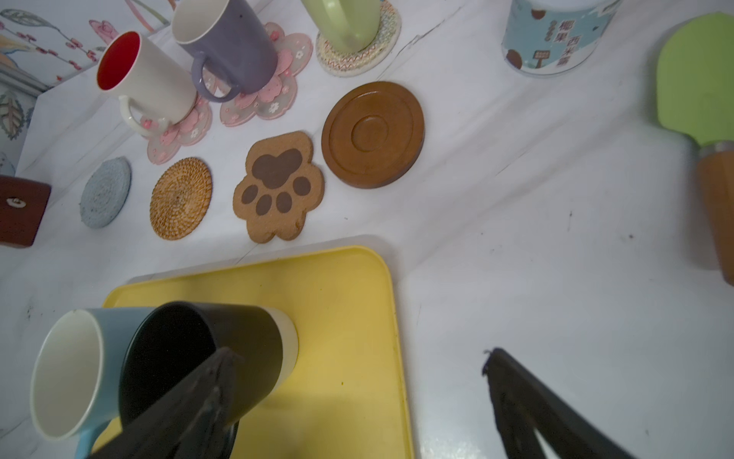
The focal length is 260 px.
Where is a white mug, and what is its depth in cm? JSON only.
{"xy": [138, 74], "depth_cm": 31.1}
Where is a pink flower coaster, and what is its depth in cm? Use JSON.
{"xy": [189, 129], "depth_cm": 37.3}
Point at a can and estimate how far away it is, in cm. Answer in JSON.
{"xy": [554, 31], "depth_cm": 19.0}
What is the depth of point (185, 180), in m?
0.35
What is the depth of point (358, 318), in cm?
23.2
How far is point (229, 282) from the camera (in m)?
0.29
